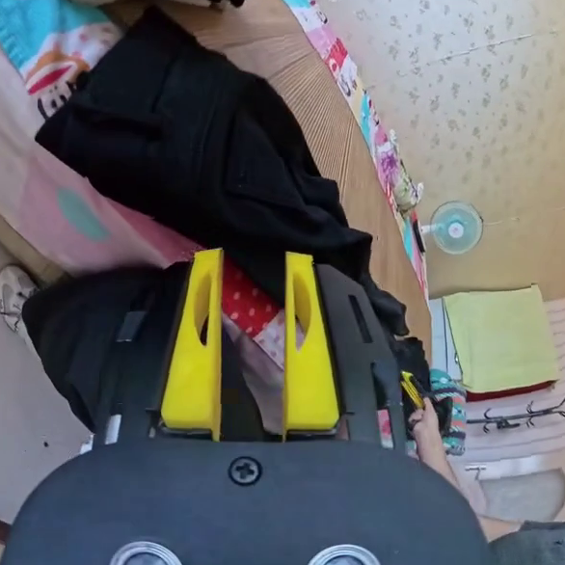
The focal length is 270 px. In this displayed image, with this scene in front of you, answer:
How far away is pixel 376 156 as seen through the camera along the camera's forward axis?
1.166m

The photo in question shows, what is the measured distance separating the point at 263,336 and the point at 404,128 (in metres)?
1.648

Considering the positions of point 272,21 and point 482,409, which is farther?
point 482,409

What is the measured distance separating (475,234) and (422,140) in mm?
663

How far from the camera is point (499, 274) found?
1.928 meters

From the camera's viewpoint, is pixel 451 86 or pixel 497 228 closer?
pixel 451 86

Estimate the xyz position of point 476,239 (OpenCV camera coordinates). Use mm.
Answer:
(1222, -240, 1452)

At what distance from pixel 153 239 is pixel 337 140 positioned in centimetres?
57.7

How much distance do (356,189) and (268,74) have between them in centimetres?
37.1

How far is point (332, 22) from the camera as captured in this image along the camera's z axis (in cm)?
101.1

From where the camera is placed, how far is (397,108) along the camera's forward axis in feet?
4.259

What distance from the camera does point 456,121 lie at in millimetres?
1240

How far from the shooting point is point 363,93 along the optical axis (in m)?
1.237

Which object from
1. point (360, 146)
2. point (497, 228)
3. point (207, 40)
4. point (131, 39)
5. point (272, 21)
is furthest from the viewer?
point (497, 228)

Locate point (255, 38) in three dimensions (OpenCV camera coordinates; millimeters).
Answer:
(-39, -441, 367)

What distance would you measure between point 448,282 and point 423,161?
1.151 m

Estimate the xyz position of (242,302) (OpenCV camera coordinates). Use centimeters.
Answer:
(-3.7, 1.9, 25.2)

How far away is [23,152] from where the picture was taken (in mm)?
137

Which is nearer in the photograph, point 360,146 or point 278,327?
point 278,327

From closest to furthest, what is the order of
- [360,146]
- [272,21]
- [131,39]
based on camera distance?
[131,39]
[272,21]
[360,146]

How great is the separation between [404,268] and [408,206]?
41.9 centimetres

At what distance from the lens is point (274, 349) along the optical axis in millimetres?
289

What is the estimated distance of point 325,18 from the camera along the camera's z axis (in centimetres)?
97.3
